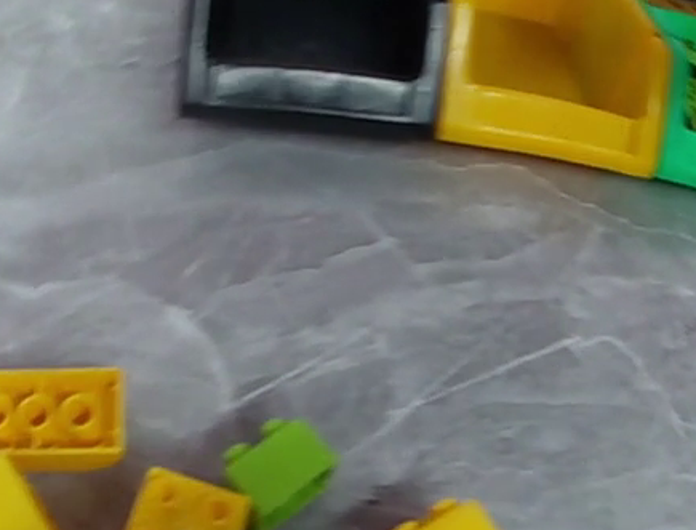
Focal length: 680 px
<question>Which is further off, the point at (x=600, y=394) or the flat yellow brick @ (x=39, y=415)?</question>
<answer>The point at (x=600, y=394).</answer>
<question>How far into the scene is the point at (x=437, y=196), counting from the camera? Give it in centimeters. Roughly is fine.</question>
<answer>About 33 cm.</answer>
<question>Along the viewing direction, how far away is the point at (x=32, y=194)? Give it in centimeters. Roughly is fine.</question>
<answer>About 29 cm.</answer>
